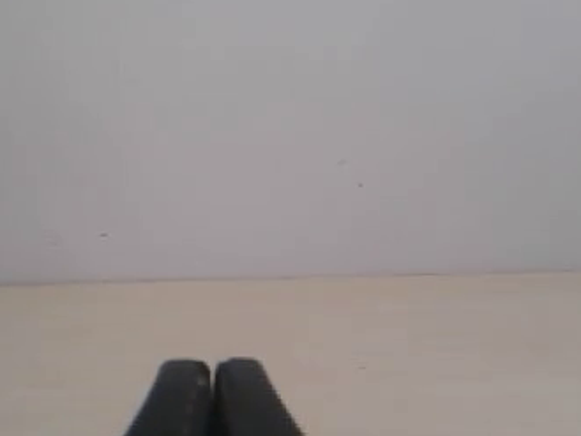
What's the z-distance of the spot at (345, 385) from the camera? Answer in a sentence.
I'd say 57.6 cm.
depth from camera for the spot at (399, 195)
Answer in a sentence.
I'd estimate 70.6 cm.
At what distance from the camera does the spot at (147, 228) appear? Answer in a sentence.
The spot at (147, 228) sits about 70.3 cm away.
Along the viewing direction, how far away is the spot at (83, 346)? Answer in a sentence.
It's 61.5 cm away.
Give me the range from the camera to the spot at (532, 359). Tell me briefly.
Depth: 61.5 cm.
